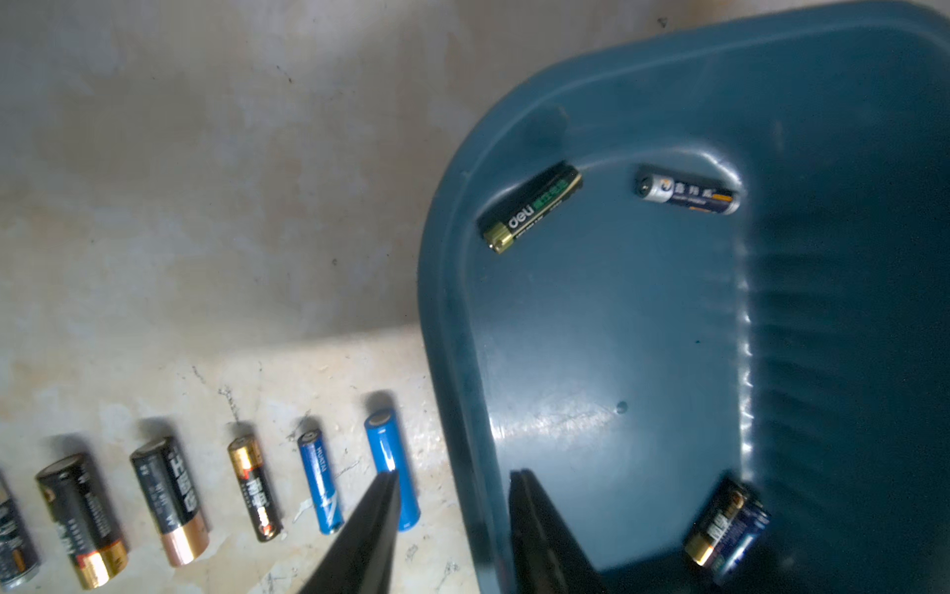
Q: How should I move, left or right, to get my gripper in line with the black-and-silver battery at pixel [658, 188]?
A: From what I can see, right.
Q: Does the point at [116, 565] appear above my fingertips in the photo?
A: No.
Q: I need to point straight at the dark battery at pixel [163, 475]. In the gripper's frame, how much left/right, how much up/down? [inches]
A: You'd move 4.6 inches left and 1.1 inches down.
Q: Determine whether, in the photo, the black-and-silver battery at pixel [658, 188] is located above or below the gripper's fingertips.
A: In the photo, the black-and-silver battery at pixel [658, 188] is above the gripper's fingertips.
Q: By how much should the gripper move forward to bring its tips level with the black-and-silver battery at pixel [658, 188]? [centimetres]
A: 7.7 centimetres forward.
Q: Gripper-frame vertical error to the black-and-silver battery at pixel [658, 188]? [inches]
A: The gripper should go 2.5 inches up.
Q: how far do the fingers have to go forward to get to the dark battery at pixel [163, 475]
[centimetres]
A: The dark battery at pixel [163, 475]: 2.4 centimetres.
